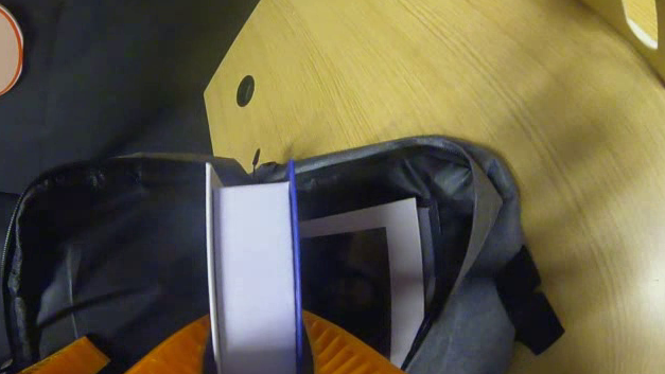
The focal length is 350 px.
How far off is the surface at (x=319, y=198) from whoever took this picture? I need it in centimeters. 30.5
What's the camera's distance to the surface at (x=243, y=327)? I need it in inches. 4.7
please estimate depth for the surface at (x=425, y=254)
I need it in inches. 9.3
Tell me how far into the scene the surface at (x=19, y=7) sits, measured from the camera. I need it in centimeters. 26.5
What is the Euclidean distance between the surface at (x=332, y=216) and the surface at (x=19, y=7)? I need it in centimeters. 54.6
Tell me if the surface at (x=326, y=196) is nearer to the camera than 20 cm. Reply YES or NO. NO
